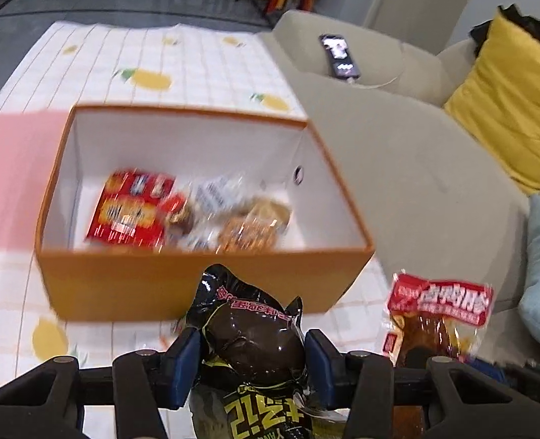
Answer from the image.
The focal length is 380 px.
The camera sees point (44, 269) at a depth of 25 centimeters.
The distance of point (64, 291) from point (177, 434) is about 15 centimeters.
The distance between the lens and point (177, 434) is 27 centimeters.
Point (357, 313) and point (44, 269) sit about 33 centimeters from each other.
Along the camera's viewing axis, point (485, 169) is 81 centimeters out.
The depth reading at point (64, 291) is 27 centimeters.
